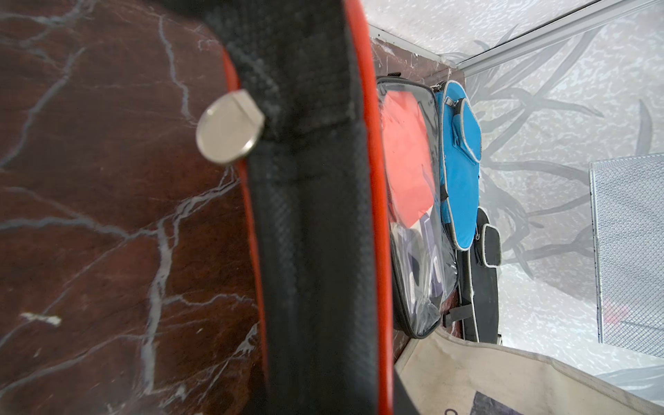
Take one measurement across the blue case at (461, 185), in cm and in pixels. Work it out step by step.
Physical size ~ 28.0 cm
Edges: (455, 81), (465, 250)
Apparent size = sqrt((465 - 455)**2 + (250 - 81)**2) = 169 px
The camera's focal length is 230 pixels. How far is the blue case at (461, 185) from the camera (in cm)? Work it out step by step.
Depth = focal length * physical size / apparent size = 230 * 28.0 / 169 = 38.1 cm
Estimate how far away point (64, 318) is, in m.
0.10
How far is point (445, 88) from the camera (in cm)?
38.6
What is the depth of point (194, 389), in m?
0.13
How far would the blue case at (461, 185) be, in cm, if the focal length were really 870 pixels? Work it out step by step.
Depth = focal length * physical size / apparent size = 870 * 28.0 / 169 = 144.1 cm
